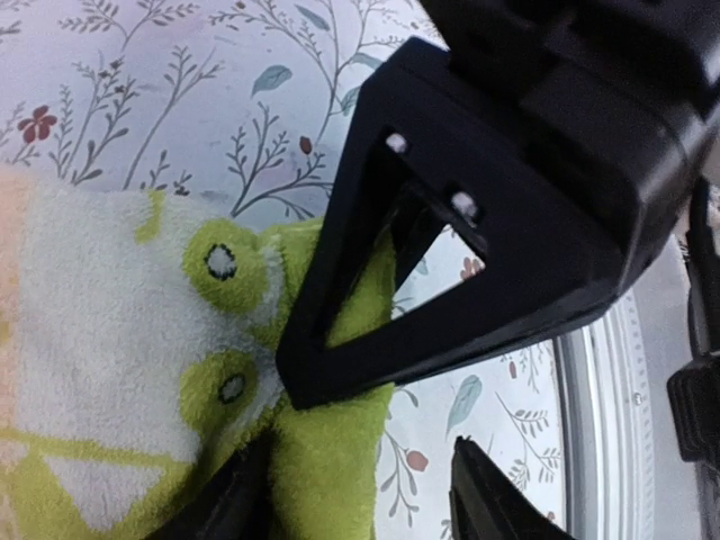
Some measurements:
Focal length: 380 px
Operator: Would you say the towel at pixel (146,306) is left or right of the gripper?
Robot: left
